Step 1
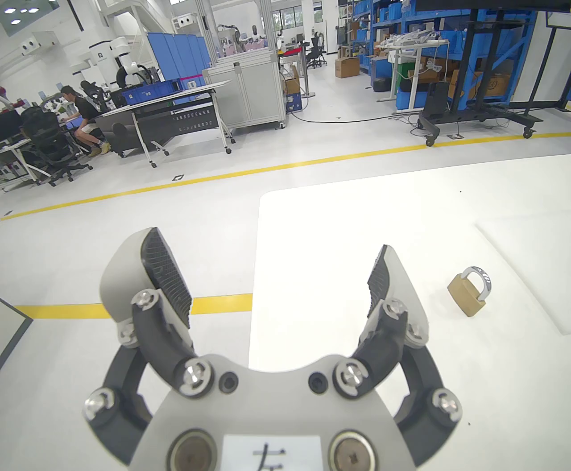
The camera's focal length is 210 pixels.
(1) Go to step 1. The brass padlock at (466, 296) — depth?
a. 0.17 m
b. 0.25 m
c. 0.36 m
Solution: b
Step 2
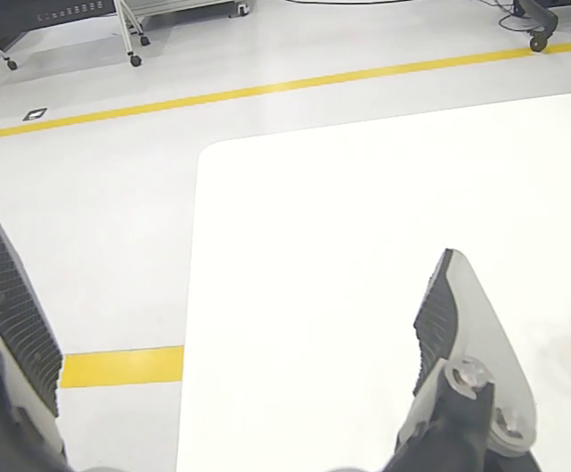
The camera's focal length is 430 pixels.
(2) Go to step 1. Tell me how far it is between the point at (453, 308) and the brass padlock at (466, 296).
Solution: 0.02 m
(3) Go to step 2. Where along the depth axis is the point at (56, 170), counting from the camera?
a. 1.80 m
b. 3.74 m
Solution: a
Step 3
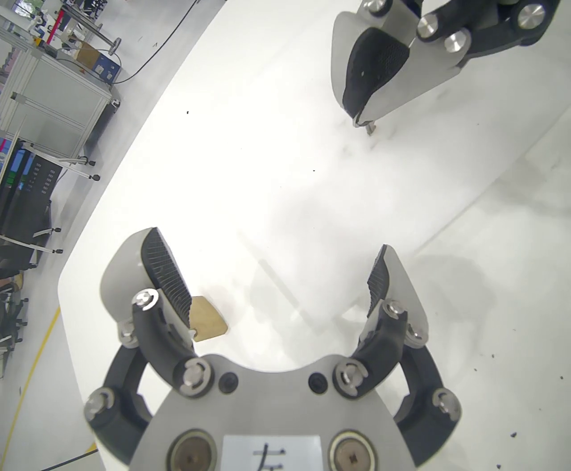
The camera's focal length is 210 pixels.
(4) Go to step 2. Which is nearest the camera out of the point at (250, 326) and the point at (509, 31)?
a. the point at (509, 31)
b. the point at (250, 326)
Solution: b
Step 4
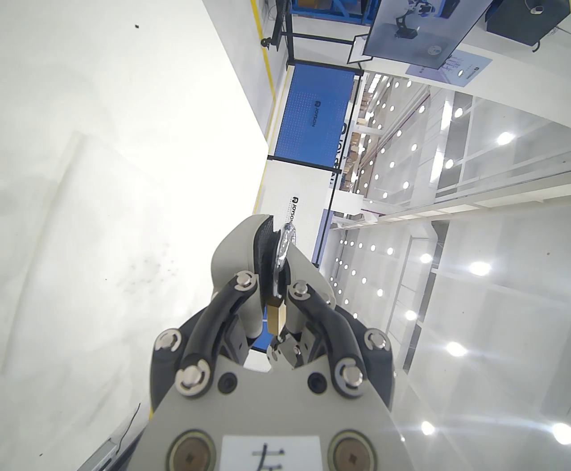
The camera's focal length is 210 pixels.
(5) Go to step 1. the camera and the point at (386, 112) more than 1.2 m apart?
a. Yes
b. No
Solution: a
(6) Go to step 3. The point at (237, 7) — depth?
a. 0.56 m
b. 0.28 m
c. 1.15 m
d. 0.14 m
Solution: b
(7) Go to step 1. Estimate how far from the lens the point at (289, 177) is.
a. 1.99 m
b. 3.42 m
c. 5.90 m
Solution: a
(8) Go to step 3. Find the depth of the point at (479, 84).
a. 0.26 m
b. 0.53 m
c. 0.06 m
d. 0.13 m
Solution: d
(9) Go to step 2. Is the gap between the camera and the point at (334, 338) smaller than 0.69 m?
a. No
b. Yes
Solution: b
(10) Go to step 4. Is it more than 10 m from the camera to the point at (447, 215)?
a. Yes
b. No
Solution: b
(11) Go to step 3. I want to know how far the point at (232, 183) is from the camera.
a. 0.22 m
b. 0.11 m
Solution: a
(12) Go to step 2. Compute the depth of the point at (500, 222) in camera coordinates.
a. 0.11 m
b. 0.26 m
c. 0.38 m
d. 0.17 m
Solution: c
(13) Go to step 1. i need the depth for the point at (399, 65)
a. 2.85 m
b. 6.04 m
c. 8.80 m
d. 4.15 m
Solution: a
